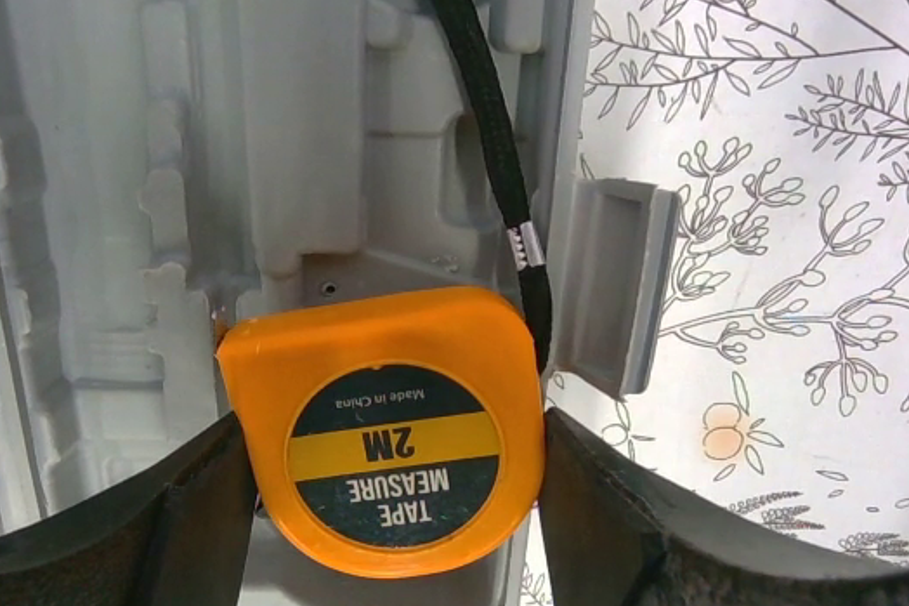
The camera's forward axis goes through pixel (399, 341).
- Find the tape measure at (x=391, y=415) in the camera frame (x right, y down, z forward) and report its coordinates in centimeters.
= (-0.2, 1.4, 12.8)
